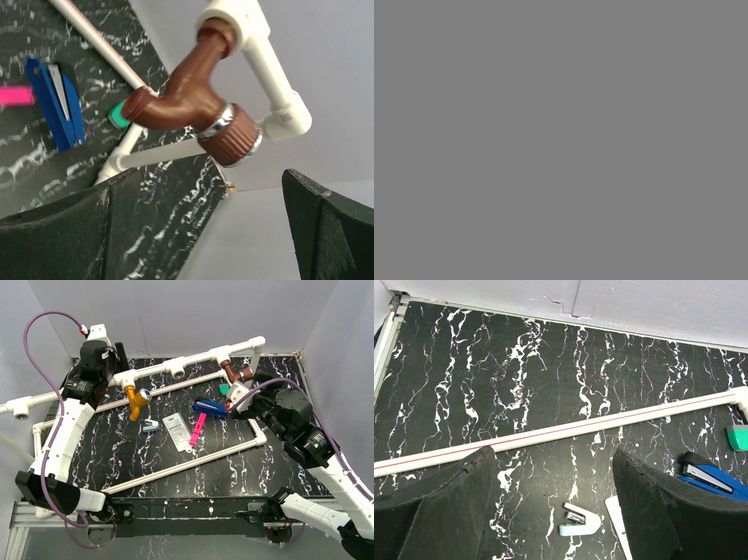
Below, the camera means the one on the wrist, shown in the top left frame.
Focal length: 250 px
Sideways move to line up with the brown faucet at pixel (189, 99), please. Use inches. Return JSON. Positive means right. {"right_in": -0.4}
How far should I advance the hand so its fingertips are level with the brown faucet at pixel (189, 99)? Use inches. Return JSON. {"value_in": 1.1}
